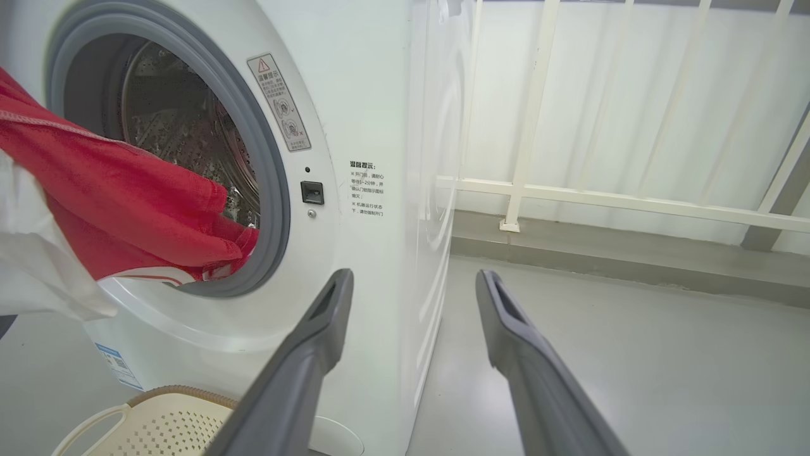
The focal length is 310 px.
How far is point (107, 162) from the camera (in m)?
0.27
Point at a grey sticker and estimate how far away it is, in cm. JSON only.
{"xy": [262, 64], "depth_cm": 26.3}
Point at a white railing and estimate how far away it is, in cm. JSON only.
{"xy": [516, 189], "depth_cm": 117.2}
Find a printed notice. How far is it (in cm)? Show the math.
Position in the image: (367, 179)
Endpoints: (367, 162), (367, 216)
Span in pixels = 216 - 162 = 54 px
True span ≈ 4.7 cm
Depth = focal length * true span / span in pixels = 310 * 4.7 / 54 = 27.0 cm
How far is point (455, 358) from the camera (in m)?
0.75
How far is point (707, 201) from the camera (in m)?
1.04
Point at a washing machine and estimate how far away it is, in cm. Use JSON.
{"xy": [296, 97], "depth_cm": 26.7}
